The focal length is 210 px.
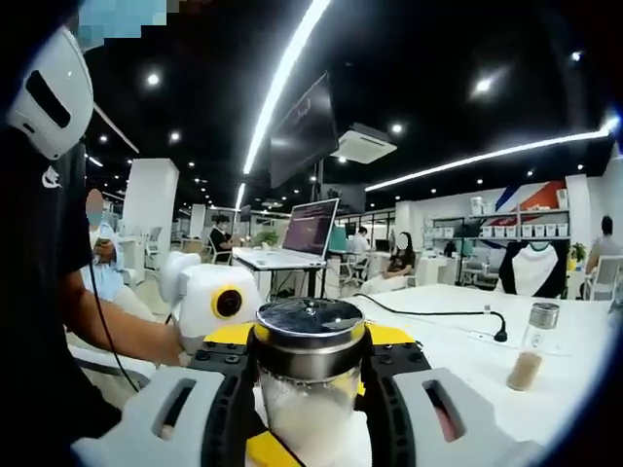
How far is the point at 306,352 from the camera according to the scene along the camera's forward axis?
0.210ft
